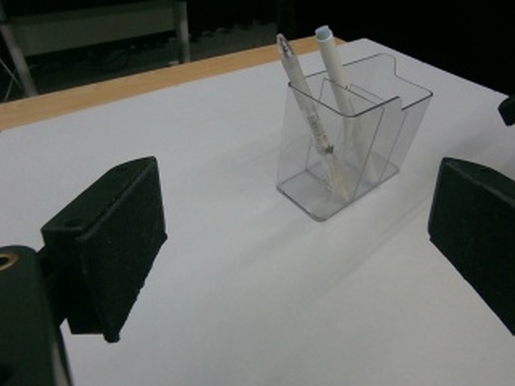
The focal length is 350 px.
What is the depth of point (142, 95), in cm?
43.2
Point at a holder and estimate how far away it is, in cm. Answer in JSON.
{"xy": [325, 180], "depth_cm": 27.6}
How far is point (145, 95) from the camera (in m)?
0.43
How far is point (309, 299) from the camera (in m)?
0.24
